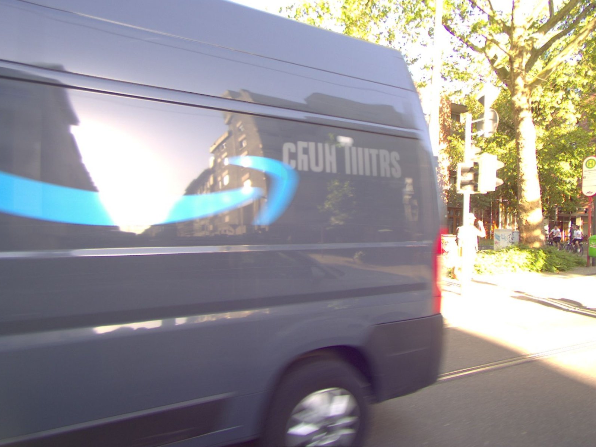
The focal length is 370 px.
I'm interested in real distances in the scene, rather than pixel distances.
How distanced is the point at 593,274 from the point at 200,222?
12.2 meters

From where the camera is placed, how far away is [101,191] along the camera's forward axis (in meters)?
1.64

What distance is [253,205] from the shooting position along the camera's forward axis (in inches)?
72.3

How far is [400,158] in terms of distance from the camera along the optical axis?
2.31 m

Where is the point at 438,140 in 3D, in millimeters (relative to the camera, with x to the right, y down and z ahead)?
(976, -551, 2488)

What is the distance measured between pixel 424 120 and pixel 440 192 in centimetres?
48

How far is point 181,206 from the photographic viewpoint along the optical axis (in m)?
1.73

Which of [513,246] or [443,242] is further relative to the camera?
[513,246]

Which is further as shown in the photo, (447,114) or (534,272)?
(534,272)

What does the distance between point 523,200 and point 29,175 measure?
1381 centimetres

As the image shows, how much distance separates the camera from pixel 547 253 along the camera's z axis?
11637mm

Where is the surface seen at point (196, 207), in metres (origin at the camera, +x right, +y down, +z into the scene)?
(-0.47, -0.07, 1.75)

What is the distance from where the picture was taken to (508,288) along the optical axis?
8591 mm

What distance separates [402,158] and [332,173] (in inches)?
20.1

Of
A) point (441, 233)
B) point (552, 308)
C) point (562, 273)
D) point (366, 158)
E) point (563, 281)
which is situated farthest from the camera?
point (562, 273)

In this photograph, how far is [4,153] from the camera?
1.48 meters

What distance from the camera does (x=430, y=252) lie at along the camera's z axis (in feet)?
7.84

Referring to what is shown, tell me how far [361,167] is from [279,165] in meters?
0.54

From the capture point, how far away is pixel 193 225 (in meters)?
1.74

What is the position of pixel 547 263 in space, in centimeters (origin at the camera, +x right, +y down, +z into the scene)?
(804, 123, 1138)

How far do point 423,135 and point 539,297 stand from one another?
699cm

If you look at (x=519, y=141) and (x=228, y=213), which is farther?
(x=519, y=141)

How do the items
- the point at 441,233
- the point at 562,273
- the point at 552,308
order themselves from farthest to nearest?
the point at 562,273, the point at 552,308, the point at 441,233
